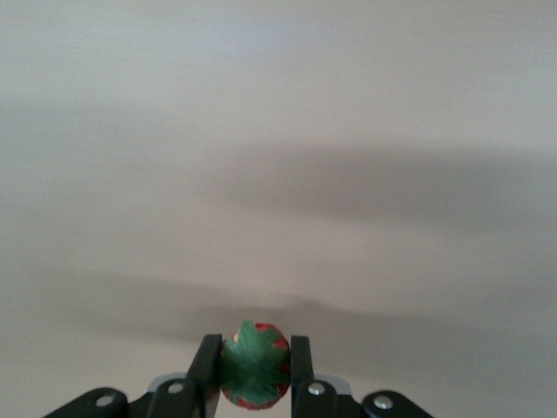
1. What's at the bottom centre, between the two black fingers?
A strawberry with green leaves
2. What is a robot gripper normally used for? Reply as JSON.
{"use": "grasping and holding objects"}
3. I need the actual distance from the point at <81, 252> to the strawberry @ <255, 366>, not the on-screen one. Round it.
11 cm
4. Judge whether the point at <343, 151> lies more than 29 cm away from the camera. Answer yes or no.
No
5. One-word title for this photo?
Grasped
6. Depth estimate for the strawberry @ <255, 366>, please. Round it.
14 cm
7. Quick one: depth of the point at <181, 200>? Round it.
18 cm
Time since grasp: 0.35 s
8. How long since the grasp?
It has been 0.35 s since the grasp.
